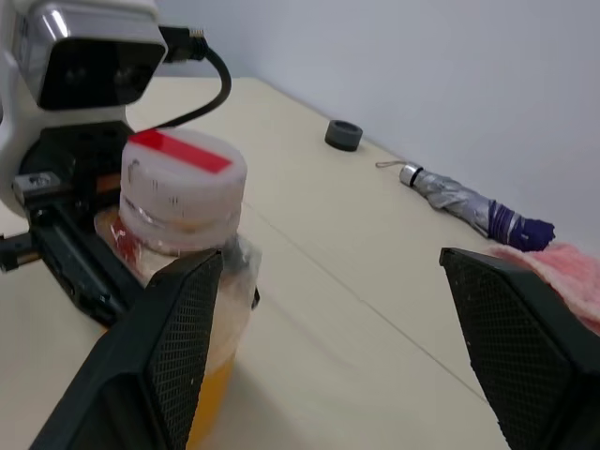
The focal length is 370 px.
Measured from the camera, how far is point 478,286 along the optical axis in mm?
83

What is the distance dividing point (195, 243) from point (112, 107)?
0.273ft

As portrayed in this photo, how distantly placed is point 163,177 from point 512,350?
0.300 ft

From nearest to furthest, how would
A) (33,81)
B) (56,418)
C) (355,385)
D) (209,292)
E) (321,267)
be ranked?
1. (56,418)
2. (209,292)
3. (33,81)
4. (355,385)
5. (321,267)

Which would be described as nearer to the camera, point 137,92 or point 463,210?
point 137,92

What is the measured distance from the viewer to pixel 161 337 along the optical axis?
6.2 cm

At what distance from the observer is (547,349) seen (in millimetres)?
61

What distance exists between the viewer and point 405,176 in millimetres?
618

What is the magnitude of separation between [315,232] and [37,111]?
319 mm

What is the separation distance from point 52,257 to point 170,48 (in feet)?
0.32

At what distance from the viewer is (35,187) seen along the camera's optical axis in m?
0.13

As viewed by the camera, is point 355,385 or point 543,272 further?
point 543,272

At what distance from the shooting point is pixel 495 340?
7.6cm

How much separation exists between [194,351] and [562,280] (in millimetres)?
456

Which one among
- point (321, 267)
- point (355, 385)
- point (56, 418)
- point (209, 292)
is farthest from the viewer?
point (321, 267)

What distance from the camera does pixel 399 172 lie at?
2.060 feet

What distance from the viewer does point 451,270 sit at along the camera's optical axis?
0.10 metres

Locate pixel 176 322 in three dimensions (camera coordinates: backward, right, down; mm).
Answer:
(-68, -22, 18)

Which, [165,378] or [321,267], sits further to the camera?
[321,267]

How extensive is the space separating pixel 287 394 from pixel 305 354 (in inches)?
1.51

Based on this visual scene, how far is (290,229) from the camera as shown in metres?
0.42

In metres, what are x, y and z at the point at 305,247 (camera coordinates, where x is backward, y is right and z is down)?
(-0.401, 0.009, 0.024)

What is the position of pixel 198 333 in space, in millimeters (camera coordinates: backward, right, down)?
(-81, -22, 23)
